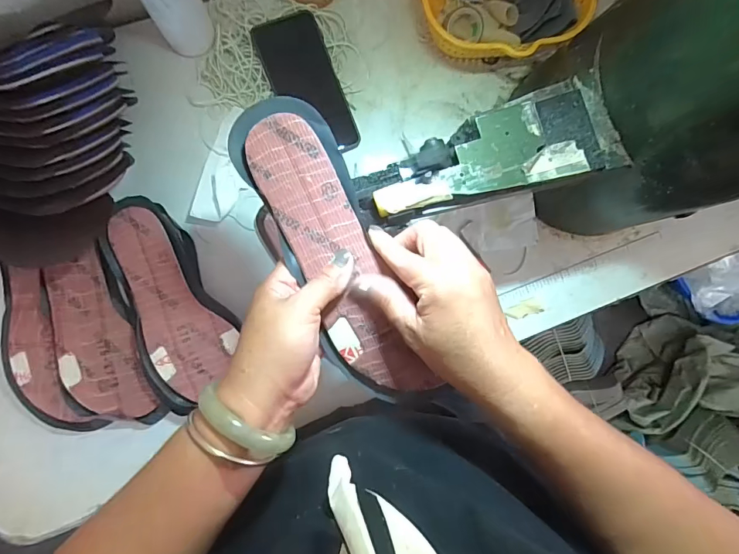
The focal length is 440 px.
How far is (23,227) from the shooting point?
1.528 ft

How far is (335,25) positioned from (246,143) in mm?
311

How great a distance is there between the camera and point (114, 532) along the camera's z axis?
0.258 m

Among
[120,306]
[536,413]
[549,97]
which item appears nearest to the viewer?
[536,413]

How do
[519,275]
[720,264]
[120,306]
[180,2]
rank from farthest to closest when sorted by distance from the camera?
[720,264], [519,275], [120,306], [180,2]

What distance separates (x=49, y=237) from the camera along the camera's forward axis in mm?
473

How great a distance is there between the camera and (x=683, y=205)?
441 mm

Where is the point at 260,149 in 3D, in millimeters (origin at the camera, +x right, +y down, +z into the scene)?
(-79, -92, 318)

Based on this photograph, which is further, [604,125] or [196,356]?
[196,356]

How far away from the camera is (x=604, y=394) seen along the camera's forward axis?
1.205m

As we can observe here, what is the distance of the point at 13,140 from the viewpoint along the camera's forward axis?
0.449 m

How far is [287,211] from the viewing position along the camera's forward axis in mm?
329

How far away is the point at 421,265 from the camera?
29.9 centimetres

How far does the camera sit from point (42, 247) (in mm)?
474

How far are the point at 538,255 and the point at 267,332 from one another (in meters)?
0.403

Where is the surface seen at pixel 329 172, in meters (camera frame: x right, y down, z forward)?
(-0.030, -0.078, 0.330)

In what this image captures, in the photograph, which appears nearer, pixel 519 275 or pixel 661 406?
pixel 519 275

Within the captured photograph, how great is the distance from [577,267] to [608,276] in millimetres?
43

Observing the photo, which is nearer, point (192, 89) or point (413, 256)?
point (413, 256)

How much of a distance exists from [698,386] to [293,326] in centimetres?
136.0

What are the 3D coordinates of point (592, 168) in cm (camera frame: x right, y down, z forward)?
(19.2, -9.4, 37.7)

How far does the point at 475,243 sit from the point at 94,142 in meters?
0.437

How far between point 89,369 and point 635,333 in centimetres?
144.2
